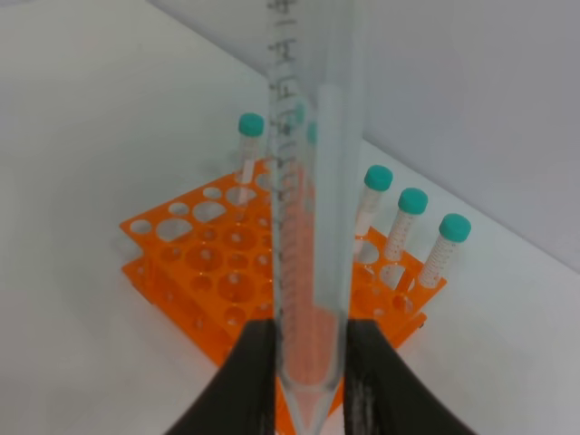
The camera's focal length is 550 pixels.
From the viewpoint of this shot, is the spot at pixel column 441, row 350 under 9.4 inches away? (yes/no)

no

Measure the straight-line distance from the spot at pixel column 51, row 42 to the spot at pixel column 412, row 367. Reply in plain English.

Looks like 23.2 inches.

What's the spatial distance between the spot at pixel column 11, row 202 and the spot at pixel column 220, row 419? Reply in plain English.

Somewhere around 18.9 inches.

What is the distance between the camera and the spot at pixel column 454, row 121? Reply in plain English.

The camera is 23.7 inches from the spot at pixel column 454, row 121.

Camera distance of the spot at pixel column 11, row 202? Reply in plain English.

The camera is 19.5 inches from the spot at pixel column 11, row 202.

